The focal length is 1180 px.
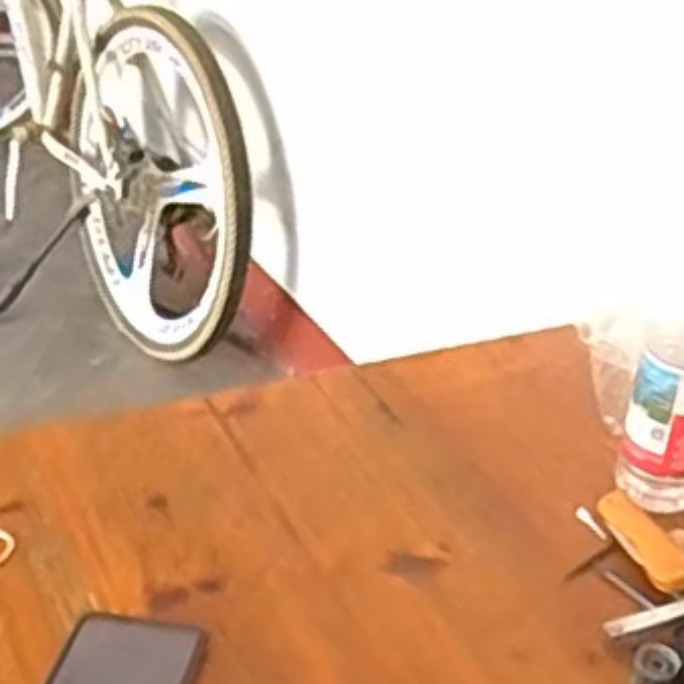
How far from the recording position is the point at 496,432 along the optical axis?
35.89 inches

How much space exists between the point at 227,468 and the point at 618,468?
288 mm

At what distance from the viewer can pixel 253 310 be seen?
2001 millimetres

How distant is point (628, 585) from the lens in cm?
75.6

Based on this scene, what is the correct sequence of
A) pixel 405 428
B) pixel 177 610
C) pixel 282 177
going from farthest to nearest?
pixel 282 177, pixel 405 428, pixel 177 610

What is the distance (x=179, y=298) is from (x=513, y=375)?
1.313 m

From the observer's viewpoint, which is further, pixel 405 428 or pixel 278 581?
pixel 405 428

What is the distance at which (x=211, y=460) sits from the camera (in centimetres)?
86.8

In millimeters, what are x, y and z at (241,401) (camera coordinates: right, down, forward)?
(-79, 48, 942)

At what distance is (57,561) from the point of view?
0.774m

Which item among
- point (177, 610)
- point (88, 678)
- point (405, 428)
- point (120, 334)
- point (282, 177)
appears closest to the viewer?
point (88, 678)

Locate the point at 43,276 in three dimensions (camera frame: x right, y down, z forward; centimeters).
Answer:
(-54.3, -11.8, 222.1)

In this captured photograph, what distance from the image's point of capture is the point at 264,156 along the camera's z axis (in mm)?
1913

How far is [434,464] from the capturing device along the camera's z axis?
0.874 m

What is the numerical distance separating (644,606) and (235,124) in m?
1.355

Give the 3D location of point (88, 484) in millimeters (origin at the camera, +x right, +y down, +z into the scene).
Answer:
(-177, 101, 839)

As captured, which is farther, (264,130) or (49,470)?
(264,130)

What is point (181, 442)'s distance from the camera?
34.93 inches

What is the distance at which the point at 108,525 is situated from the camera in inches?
31.74

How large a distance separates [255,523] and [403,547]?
0.103m

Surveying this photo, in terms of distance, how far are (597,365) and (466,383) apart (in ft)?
0.375

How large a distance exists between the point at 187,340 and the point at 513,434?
1195mm

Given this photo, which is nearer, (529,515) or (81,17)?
(529,515)
